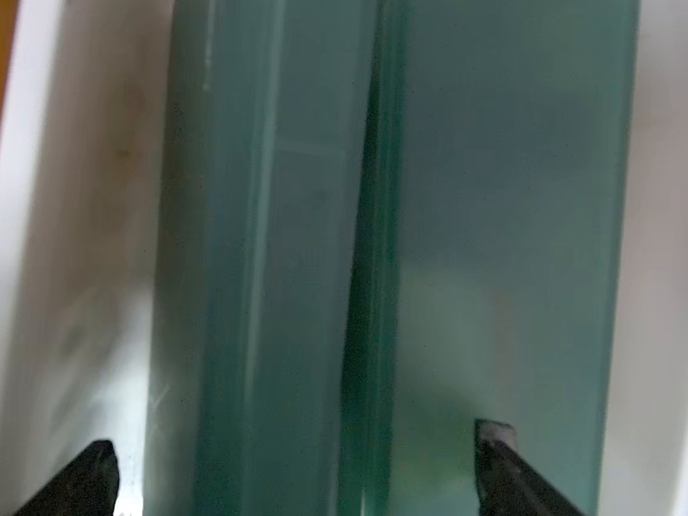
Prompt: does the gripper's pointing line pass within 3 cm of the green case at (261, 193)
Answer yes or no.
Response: no

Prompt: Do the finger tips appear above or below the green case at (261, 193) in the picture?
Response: below

